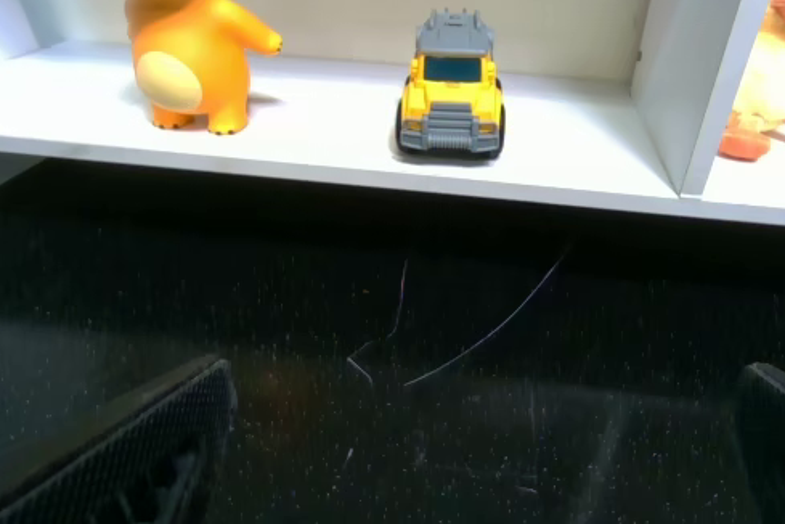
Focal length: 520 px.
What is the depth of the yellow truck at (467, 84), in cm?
29.8
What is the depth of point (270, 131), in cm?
34.0
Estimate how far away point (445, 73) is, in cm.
28.9
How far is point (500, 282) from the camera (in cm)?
36.8
